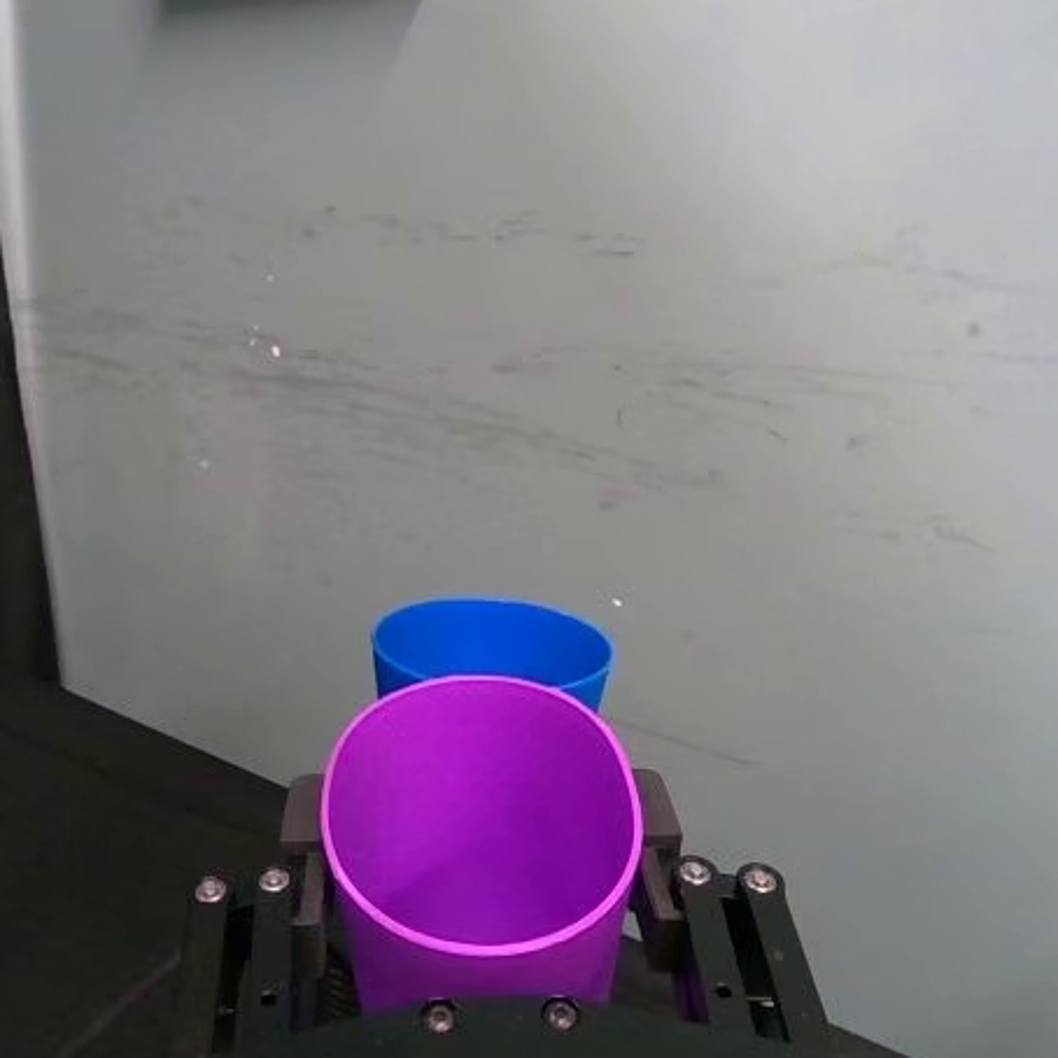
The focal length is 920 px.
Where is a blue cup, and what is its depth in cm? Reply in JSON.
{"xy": [492, 644], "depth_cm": 27.3}
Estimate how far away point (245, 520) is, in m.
0.849
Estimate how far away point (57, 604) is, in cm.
104.3
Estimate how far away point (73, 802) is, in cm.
45.8
